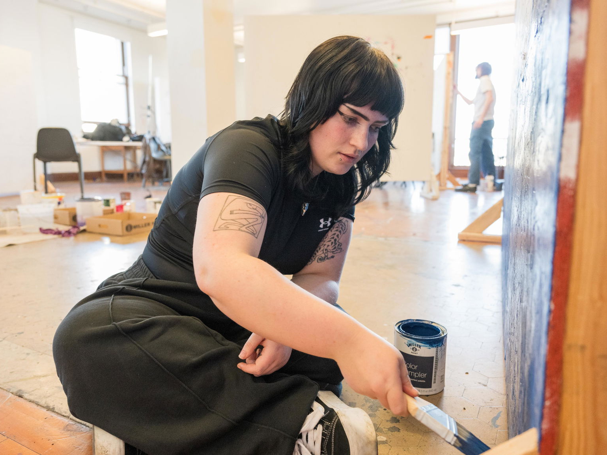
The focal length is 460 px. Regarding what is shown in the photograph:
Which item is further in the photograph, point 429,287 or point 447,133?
point 447,133

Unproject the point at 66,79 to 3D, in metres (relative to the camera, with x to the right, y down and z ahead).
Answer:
(-3.50, -2.18, 6.68)

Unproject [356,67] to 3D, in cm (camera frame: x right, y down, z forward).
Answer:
(9, -26, 75)

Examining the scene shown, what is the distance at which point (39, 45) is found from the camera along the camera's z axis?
6.23 m

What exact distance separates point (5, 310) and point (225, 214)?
1.25 metres

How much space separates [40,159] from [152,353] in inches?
158

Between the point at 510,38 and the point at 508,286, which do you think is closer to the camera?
the point at 508,286

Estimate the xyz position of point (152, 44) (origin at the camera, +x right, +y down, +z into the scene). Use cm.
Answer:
(-268, -326, 809)

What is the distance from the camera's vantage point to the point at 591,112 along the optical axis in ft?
1.09

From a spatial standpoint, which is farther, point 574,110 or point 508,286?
point 508,286

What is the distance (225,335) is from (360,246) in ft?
5.35

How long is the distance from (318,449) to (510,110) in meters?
1.42

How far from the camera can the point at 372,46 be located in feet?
2.68

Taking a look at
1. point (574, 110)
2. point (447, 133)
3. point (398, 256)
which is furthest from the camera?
point (447, 133)

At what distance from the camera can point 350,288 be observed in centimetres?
177

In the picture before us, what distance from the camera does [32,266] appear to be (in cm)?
207

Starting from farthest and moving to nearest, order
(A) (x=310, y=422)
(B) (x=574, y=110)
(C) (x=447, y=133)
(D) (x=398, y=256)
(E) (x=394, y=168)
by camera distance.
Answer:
(C) (x=447, y=133), (E) (x=394, y=168), (D) (x=398, y=256), (A) (x=310, y=422), (B) (x=574, y=110)

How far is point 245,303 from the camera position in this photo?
593mm

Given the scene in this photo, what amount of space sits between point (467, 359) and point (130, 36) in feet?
26.4

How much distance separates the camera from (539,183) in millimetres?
457

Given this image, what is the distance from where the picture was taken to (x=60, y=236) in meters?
2.78

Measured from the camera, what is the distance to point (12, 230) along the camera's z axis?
2.87m

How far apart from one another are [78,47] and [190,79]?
15.7 feet
